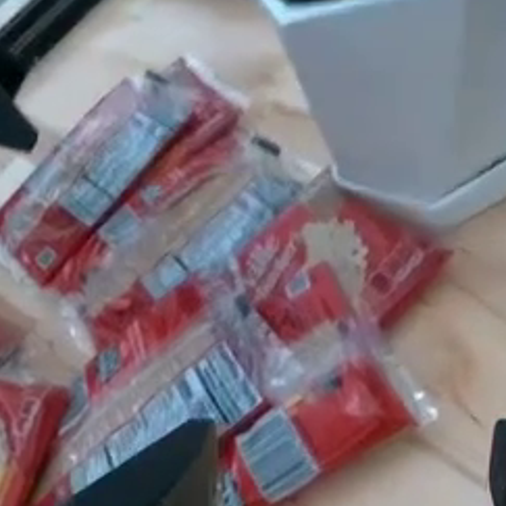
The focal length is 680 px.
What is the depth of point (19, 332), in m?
0.458
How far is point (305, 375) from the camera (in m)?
0.321
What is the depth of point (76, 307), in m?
0.444
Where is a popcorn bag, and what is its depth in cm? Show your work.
Location: (59, 207)
Edges: (7, 263), (170, 82)
Apparent span = √((170 - 7)² + (263 - 82)²) = 244 px
True span ≈ 17.6 cm
Depth = focal length · true span / apparent span = 680 · 17.6 / 244 = 49.0 cm
